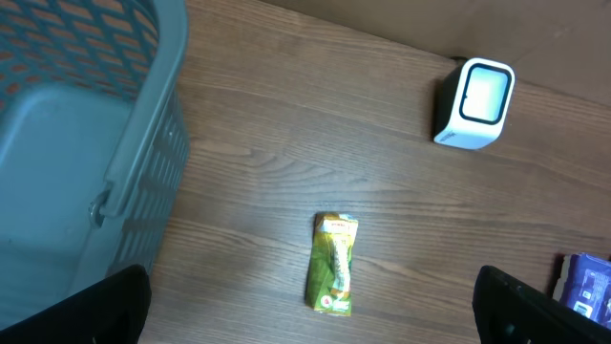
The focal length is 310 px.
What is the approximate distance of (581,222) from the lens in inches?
21.34

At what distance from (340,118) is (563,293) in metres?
0.451

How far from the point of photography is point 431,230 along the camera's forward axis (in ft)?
1.623

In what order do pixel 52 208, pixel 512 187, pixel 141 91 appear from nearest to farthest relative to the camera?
pixel 141 91
pixel 52 208
pixel 512 187

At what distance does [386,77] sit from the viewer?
529 millimetres

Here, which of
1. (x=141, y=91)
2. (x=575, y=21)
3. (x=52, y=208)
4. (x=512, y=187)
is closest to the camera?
(x=141, y=91)

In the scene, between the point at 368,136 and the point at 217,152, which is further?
the point at 368,136

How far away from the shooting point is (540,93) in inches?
22.66

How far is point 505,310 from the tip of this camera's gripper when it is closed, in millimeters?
53

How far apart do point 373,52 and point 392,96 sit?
0.282 ft

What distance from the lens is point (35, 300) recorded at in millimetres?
384

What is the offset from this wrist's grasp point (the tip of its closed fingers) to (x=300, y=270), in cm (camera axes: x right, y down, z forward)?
(-1.0, 10.8, 35.6)

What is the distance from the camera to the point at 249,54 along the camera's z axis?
49.7cm

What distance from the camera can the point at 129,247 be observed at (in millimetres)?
270

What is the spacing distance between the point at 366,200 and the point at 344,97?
0.170m

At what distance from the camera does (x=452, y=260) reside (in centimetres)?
49.2

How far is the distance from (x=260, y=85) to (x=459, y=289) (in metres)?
0.450

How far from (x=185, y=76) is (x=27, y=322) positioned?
467 mm

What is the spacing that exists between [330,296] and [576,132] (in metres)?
0.553

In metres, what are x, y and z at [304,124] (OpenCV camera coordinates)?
(-0.005, -0.077, 0.491)

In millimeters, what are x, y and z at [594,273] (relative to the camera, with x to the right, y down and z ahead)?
(434, 152, 465)

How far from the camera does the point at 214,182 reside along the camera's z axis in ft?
1.490

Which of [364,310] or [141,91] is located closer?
[141,91]

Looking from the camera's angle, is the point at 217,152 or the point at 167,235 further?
the point at 217,152

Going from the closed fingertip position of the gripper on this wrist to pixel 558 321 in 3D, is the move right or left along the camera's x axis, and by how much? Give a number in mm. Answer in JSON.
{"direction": "right", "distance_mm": 51}

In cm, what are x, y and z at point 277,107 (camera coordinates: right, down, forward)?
(-4.7, -10.3, 48.9)

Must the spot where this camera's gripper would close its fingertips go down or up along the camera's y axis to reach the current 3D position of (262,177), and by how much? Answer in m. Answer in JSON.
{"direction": "up", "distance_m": 0.028}
